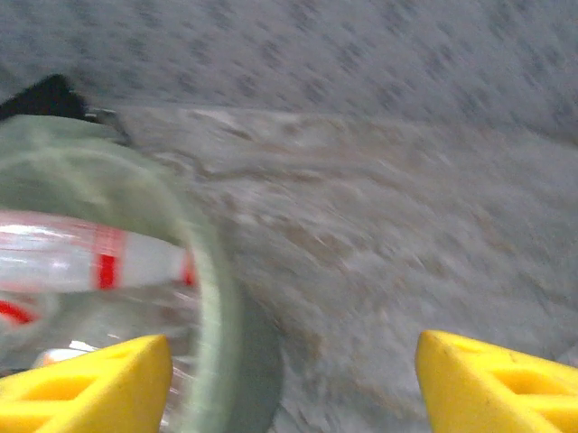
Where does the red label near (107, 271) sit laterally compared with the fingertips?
0.121 m left.
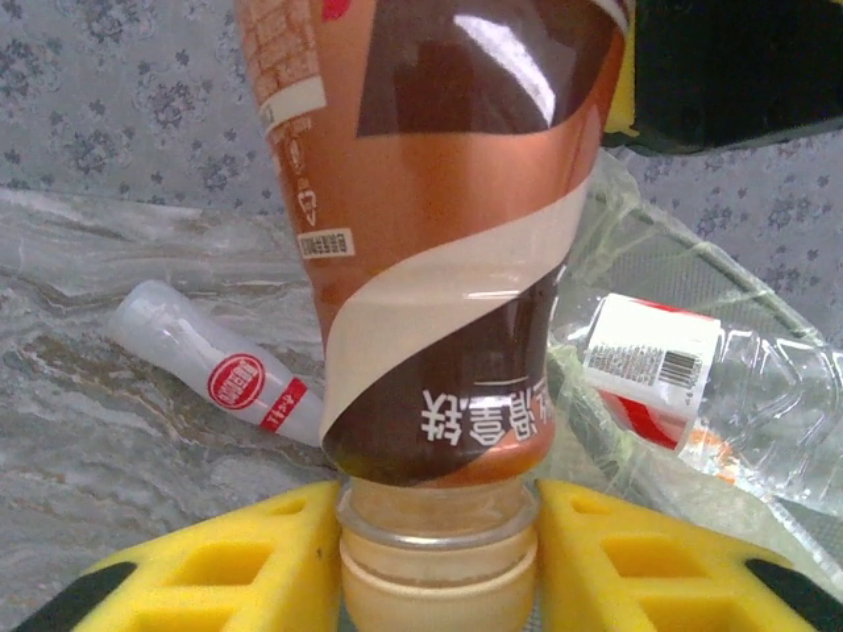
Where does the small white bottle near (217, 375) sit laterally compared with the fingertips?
0.156 m left.
